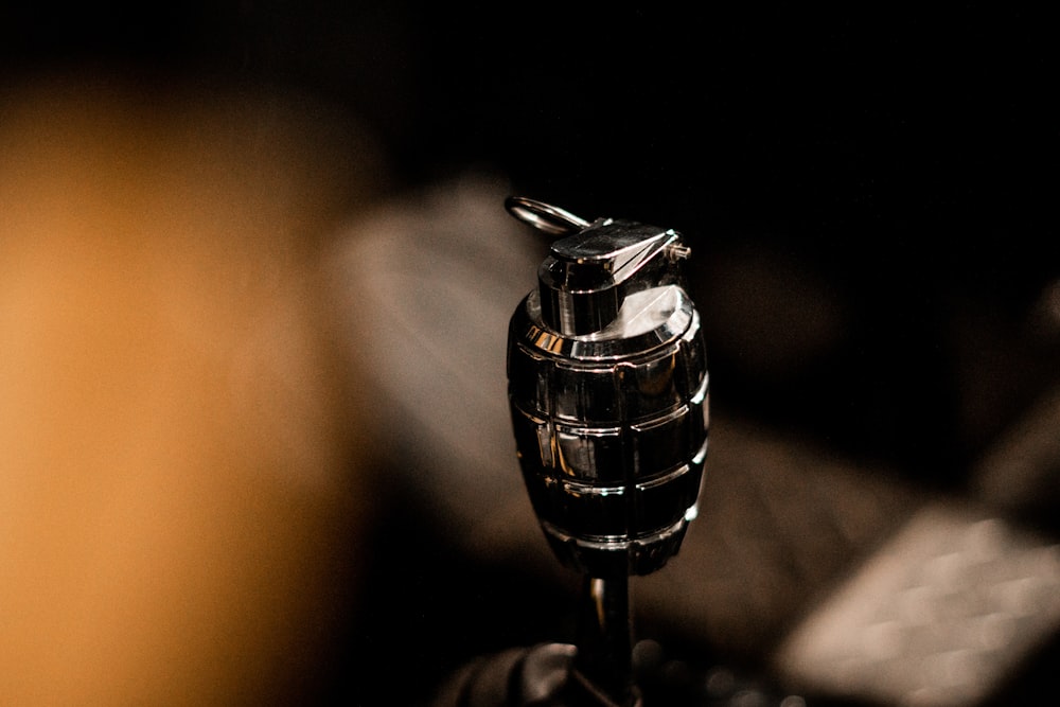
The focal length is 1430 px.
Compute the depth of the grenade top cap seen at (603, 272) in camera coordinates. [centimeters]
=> about 33.9cm
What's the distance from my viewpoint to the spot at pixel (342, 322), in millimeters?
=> about 395mm
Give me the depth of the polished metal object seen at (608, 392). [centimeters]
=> about 34.4cm
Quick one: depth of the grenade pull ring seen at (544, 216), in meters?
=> about 0.360m
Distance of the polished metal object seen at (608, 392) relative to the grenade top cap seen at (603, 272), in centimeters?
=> about 2.9cm
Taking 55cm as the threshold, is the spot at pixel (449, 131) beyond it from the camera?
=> no
